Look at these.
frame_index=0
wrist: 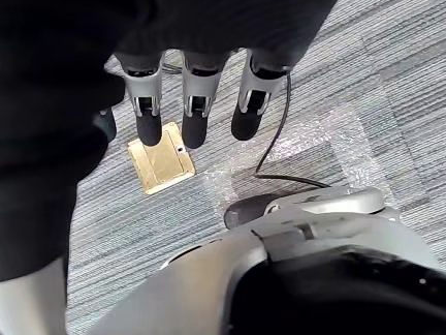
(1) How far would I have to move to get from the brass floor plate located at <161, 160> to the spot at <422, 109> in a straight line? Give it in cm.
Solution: About 46.8 cm.
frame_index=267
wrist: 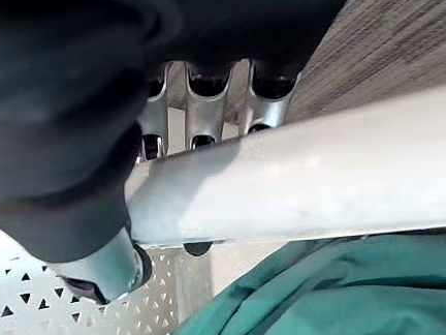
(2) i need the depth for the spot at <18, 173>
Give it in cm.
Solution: About 4.7 cm.
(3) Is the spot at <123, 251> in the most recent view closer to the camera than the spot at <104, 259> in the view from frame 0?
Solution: Yes.
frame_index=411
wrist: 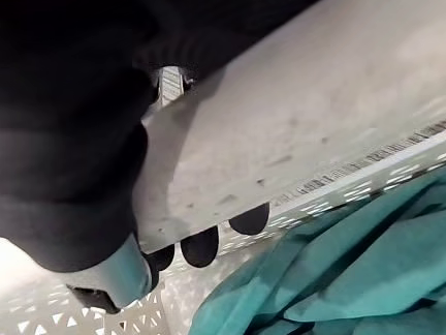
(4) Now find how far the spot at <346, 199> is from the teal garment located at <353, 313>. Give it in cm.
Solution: About 5.6 cm.
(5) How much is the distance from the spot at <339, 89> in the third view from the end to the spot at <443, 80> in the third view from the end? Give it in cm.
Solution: About 16.8 cm.
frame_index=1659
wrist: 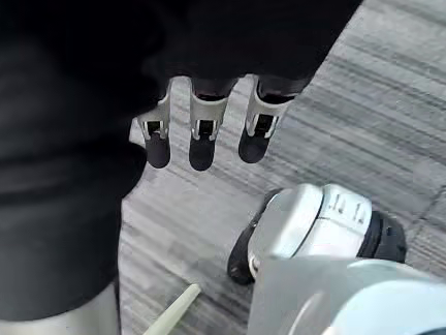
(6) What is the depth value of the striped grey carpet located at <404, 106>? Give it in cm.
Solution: About 55.4 cm.
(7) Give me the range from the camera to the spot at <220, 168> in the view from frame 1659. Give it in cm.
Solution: About 59.3 cm.
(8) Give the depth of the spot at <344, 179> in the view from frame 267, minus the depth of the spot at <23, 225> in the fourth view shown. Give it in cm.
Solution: 3.1 cm.
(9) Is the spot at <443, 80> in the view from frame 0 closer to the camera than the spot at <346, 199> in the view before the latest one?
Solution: No.
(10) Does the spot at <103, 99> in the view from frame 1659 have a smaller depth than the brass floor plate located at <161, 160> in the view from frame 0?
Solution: Yes.
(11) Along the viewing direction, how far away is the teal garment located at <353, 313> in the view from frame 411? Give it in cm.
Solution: About 15.4 cm.
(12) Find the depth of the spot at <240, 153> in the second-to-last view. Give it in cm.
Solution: About 7.6 cm.
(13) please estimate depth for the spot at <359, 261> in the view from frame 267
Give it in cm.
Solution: About 18.2 cm.
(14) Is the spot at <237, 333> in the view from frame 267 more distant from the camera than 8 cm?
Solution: Yes.
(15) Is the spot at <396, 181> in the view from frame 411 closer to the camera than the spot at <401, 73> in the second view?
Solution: Yes.
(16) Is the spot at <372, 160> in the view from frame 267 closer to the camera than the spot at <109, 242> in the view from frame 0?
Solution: Yes.
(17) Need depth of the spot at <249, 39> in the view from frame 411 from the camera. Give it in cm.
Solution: About 6.4 cm.
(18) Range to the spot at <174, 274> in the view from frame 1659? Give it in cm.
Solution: About 59.2 cm.
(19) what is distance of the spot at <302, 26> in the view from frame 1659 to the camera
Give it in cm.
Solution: About 7.1 cm.
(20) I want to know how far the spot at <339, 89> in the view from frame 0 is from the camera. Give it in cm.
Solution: About 59.7 cm.
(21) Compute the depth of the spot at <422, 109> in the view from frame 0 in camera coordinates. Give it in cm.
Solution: About 58.9 cm.
